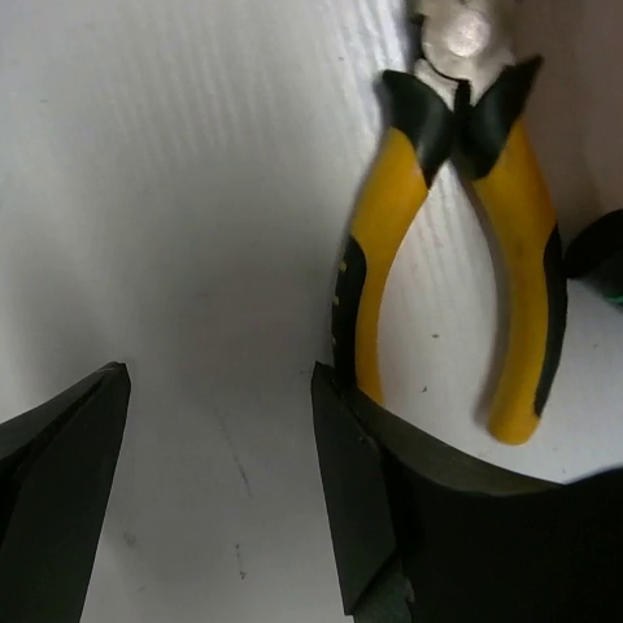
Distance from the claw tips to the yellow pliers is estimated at 9.4 cm.
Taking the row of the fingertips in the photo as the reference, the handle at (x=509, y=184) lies above it.
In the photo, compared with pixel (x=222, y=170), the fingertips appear lower.
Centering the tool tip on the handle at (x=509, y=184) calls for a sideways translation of 6.9 cm right.
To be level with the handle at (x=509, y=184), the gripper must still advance 1.8 cm.
